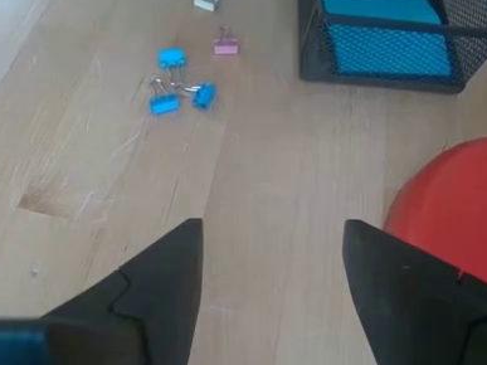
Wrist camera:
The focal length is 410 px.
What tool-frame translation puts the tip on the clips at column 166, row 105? Left by 0.046 m, up by 0.011 m, forward by 0.147 m.
